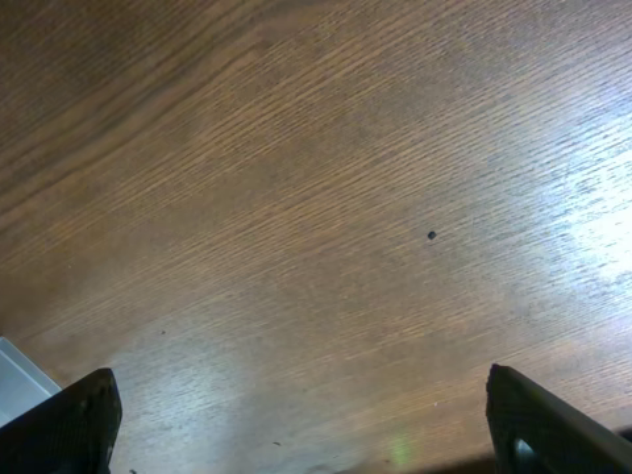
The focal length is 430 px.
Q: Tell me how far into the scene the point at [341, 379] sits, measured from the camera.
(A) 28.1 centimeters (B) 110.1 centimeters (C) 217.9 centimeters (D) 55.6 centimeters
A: A
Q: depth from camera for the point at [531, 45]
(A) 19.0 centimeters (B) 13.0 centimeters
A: A
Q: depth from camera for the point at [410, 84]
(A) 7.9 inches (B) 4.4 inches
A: A
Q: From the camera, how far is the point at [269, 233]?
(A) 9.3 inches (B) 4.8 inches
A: A
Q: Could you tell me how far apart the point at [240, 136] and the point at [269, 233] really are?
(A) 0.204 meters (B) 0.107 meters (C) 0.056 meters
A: C
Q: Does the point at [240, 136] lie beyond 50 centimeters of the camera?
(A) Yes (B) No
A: B
